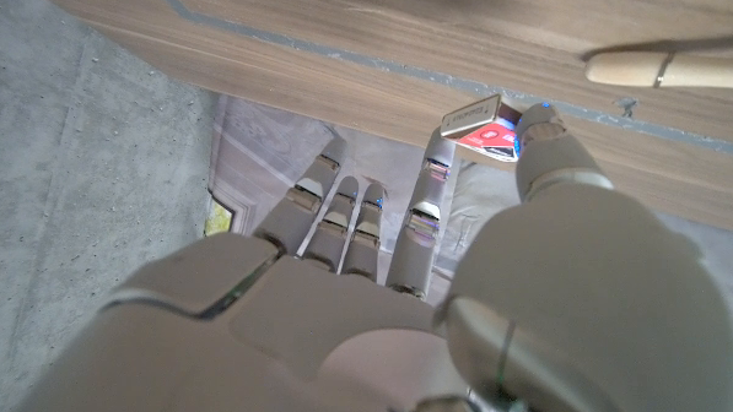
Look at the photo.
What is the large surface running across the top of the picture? It is a wood-grain surface, like a table or desk, with a grey stripe along it.
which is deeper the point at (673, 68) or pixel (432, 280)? Pixel (432, 280)
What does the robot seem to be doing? It seems to be picking up or placing a small box with its thumb and index finger.
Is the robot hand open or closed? Partly closed, in a pinch
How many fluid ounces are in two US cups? 16 fluid ounces
